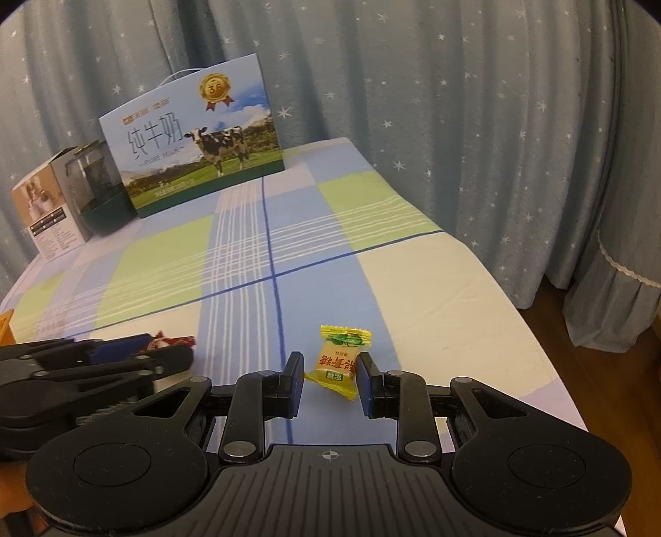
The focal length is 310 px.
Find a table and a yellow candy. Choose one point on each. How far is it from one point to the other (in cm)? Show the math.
Table: pixel (433, 288), depth: about 23.5 cm
Yellow candy: pixel (338, 360), depth: about 15.3 cm
Offset in the image plane: about 8.5 cm
Depth offset = 23.5 - 15.3 = 8.2 cm
Total distance = sqrt(offset in the image plane^2 + depth offset^2) = sqrt(8.5^2 + 8.2^2) = 11.8 cm
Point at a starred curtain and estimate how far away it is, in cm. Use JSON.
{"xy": [475, 103], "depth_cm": 67.7}
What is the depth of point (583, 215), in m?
0.841
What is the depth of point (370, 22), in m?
0.477
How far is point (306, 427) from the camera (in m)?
0.171
